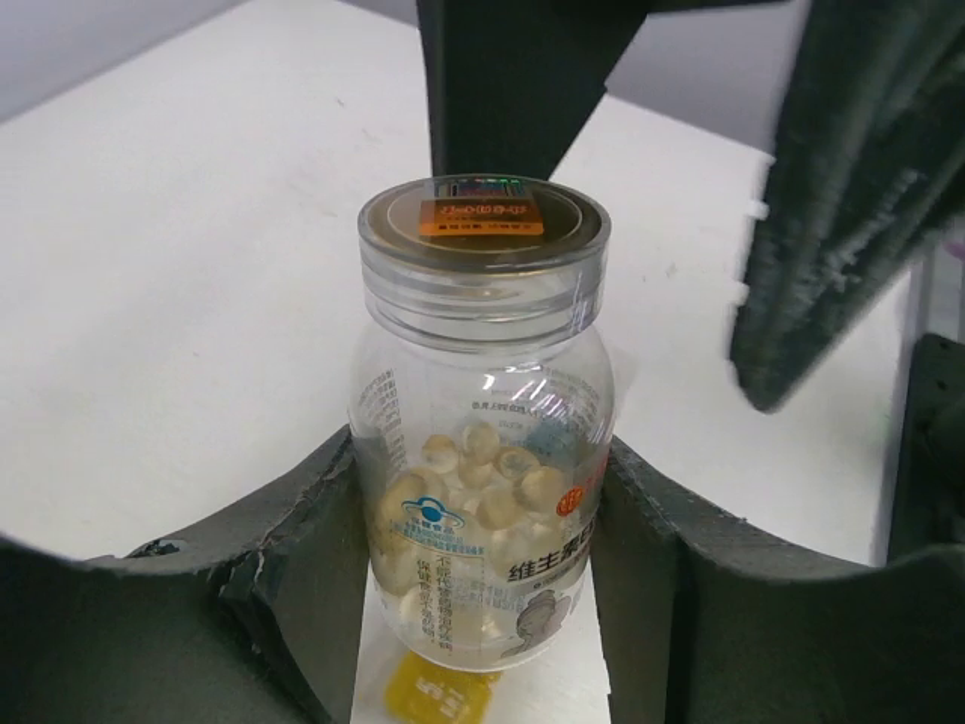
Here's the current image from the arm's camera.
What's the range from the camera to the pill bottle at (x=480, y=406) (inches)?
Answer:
~3.6 inches
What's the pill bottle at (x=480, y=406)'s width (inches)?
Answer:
~1.9 inches
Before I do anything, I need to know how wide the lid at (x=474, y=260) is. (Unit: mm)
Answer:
~35 millimeters
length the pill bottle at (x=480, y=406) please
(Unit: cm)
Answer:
~9.7 centimeters
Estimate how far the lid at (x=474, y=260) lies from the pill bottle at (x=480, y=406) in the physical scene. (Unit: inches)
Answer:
~1.0 inches
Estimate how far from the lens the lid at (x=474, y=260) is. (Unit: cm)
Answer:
~7.9 centimeters
